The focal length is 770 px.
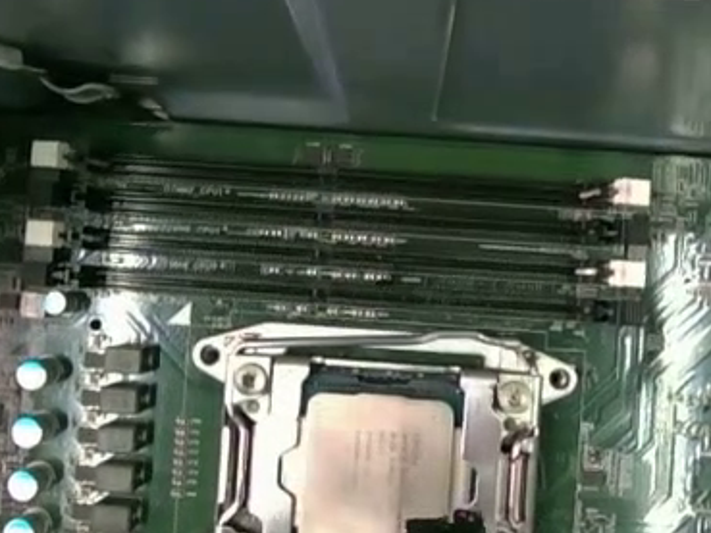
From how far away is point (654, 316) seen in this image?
7.97 inches

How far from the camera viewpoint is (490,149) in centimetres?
20.4

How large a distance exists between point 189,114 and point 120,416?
0.274 ft

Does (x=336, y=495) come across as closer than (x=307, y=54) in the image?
No

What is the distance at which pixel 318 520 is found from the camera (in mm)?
199

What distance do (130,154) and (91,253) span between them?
0.028 metres

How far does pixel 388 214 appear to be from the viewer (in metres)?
0.205

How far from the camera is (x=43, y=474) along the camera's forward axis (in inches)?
8.14

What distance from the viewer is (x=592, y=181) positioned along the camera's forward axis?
0.199 meters

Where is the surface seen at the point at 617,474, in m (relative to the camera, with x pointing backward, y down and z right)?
(-0.202, 0.056, 0.070)

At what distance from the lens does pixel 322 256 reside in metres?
0.206

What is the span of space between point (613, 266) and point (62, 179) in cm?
14.1

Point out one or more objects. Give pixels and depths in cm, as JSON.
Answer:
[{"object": "chip", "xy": [367, 456], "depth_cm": 19.8}, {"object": "socket", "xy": [236, 383], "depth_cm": 20.2}]

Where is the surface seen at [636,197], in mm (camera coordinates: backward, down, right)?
(-187, -17, 70)

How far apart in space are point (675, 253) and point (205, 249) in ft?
0.417

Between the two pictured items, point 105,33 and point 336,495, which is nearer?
point 105,33

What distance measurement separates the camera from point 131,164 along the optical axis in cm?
20.9
